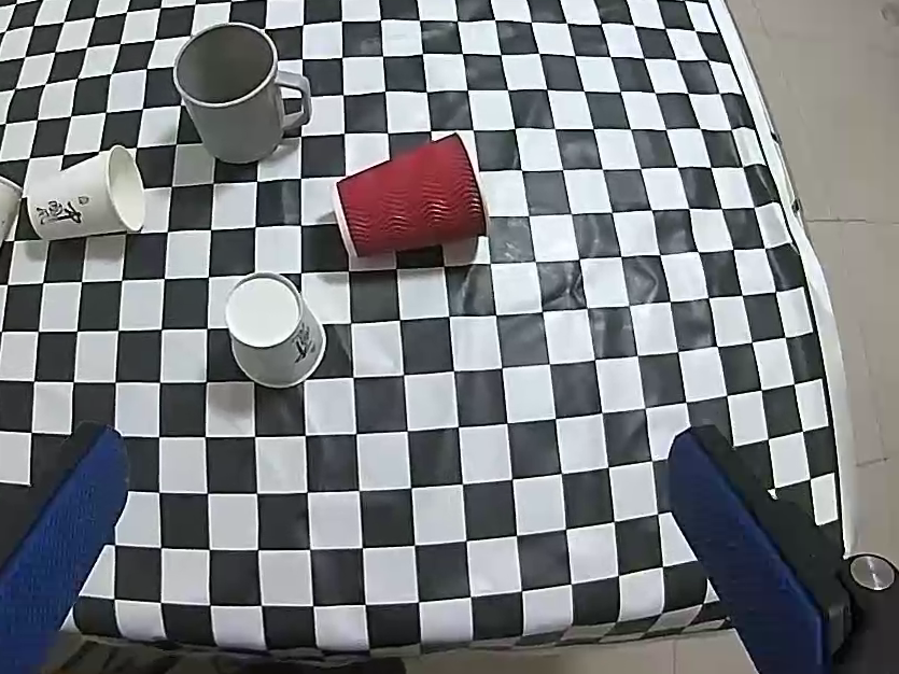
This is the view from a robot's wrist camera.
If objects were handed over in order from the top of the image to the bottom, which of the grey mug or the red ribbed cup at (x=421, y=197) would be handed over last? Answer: the red ribbed cup
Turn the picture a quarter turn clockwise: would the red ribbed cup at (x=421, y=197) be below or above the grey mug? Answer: below
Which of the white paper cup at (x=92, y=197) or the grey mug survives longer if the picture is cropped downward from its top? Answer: the white paper cup
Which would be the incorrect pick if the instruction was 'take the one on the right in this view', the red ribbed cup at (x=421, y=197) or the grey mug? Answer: the grey mug
